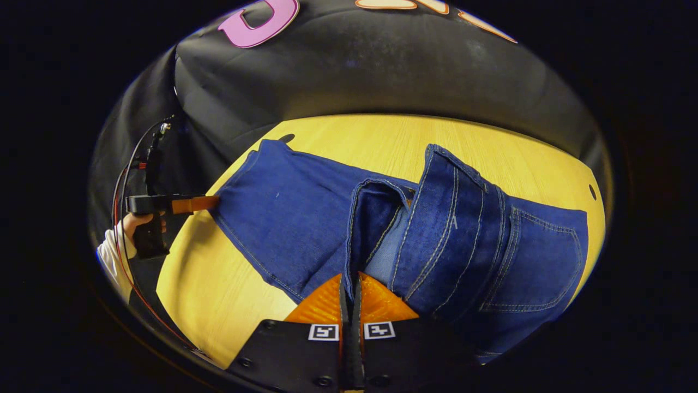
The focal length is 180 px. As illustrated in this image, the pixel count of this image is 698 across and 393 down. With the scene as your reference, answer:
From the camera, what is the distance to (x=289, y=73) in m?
0.321

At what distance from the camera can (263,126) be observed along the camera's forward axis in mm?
527

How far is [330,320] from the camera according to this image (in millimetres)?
72

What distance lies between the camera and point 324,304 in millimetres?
89

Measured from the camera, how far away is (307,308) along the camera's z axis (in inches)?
3.27

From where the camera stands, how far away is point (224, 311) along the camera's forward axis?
169 mm
